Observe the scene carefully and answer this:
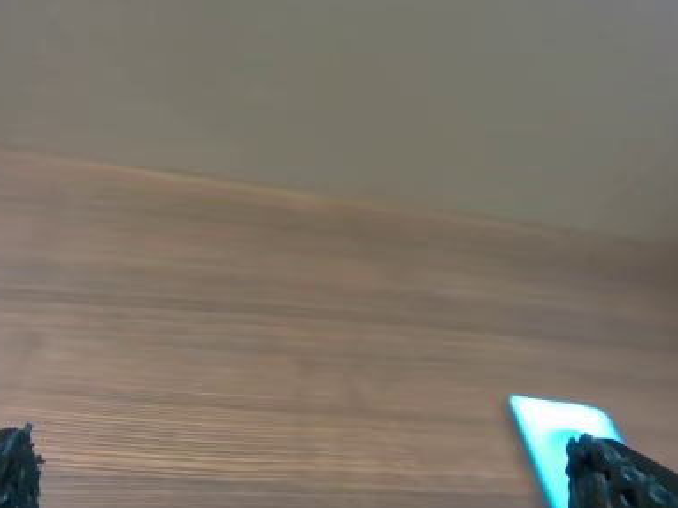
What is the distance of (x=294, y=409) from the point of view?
350mm

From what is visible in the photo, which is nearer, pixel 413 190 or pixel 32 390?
pixel 32 390

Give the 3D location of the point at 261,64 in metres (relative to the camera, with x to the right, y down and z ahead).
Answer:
(-0.078, -0.189, 0.571)

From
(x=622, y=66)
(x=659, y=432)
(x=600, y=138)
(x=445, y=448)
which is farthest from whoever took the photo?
(x=600, y=138)

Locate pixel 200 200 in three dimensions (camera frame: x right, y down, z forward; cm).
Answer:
(-13.7, -5.2, 56.5)

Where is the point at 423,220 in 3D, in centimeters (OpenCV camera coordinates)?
(9.4, -3.7, 64.5)

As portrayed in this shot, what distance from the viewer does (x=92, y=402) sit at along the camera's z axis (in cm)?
31.9

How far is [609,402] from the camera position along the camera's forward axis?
426 millimetres

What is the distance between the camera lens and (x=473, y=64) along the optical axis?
0.60 meters

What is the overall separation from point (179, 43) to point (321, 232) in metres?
0.23

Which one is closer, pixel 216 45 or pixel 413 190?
pixel 216 45

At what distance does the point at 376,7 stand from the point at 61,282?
1.256 feet

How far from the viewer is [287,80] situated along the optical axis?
1.912 ft

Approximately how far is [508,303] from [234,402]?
0.932 feet

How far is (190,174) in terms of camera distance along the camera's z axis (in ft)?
2.01

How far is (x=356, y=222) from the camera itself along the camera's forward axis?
1.976 feet

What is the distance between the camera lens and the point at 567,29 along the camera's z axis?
59.5 centimetres

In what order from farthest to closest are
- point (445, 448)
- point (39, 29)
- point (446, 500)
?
point (39, 29) → point (445, 448) → point (446, 500)

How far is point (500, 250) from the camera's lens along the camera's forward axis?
2.029 ft

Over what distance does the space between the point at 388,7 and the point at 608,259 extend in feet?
1.22

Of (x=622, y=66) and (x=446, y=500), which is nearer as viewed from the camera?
(x=446, y=500)

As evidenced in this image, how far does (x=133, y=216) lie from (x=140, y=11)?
0.640 feet

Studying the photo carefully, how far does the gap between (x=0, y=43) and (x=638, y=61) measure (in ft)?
2.12
